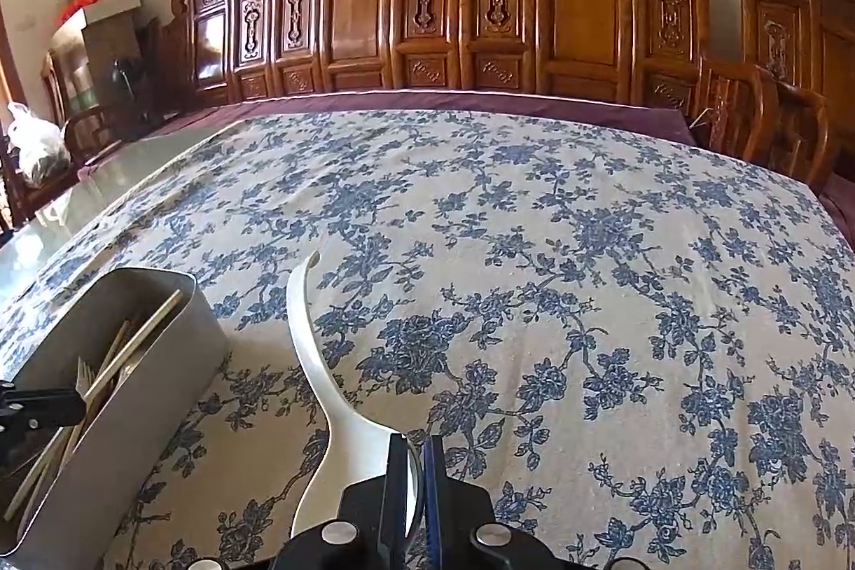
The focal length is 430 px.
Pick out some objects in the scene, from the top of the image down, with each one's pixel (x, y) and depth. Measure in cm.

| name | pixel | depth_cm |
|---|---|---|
| wooden chair | [734, 111] | 54.7 |
| wooden chair | [88, 136] | 125.2 |

